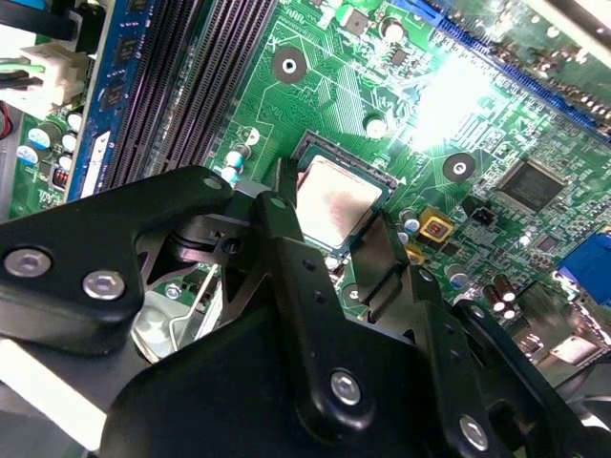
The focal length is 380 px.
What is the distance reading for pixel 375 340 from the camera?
8.6cm

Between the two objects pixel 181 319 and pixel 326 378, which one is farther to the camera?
pixel 181 319

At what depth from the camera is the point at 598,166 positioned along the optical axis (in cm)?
14.3

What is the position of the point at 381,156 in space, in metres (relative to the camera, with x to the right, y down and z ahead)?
(0.030, -0.027, 0.145)

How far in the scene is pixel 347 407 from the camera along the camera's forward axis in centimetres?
6.0

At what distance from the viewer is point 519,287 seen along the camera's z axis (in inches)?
6.87

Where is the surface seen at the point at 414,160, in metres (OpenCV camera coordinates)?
(0.043, -0.026, 0.146)

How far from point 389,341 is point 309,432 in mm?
34

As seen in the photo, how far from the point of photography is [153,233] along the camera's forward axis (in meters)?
0.085

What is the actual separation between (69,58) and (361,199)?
0.110 m

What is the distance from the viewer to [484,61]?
0.126 m

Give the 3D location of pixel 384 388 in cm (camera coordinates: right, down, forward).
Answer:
(1.6, 3.2, 7.4)

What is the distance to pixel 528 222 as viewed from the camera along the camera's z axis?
6.18 inches

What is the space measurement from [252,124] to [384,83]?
0.163 feet

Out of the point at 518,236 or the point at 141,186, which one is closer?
the point at 141,186

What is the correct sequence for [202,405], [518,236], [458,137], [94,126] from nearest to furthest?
1. [202,405]
2. [94,126]
3. [458,137]
4. [518,236]

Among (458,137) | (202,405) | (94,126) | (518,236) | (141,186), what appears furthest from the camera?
(518,236)

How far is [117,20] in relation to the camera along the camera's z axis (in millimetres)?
99

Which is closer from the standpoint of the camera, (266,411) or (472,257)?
(266,411)

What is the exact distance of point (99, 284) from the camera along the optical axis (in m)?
0.064

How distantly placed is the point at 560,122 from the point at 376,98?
6.7cm

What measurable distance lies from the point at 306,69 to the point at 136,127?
0.066 metres

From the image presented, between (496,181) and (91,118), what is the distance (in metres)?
0.145
